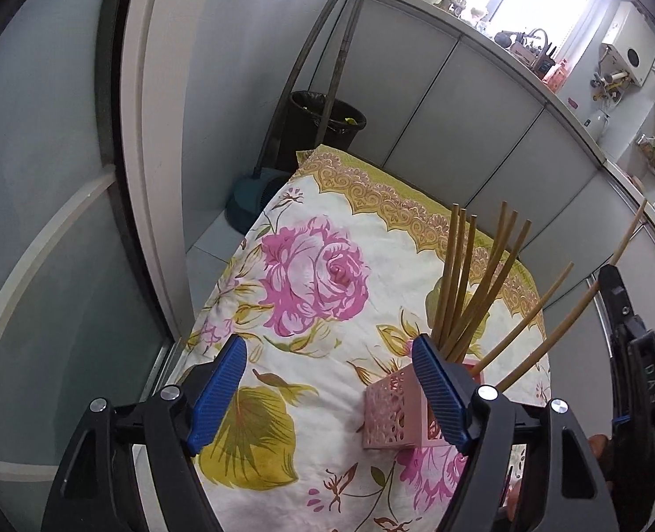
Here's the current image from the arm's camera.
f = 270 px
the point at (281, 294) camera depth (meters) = 0.291
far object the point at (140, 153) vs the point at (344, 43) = point at (344, 43)
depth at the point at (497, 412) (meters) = 0.059
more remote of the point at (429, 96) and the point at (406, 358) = point at (429, 96)
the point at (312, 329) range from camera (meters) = 0.281
